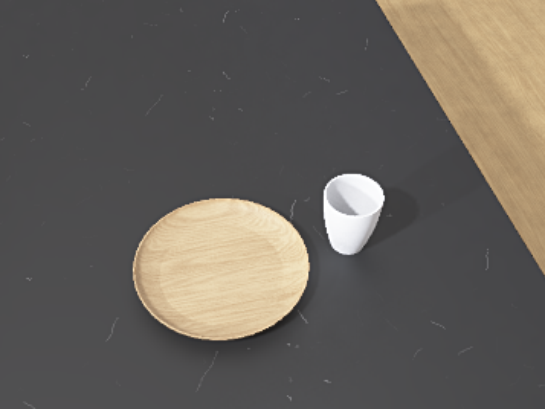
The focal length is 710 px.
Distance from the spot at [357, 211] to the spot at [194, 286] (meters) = 0.147
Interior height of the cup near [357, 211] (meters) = 0.054
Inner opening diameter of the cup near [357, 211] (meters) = 0.043
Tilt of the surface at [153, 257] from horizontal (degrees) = 23
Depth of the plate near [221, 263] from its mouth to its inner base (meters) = 0.012
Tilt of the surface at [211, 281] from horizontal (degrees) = 0
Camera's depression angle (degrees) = 48
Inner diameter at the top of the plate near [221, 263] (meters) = 0.135
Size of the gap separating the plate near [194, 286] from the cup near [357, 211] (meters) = 0.021
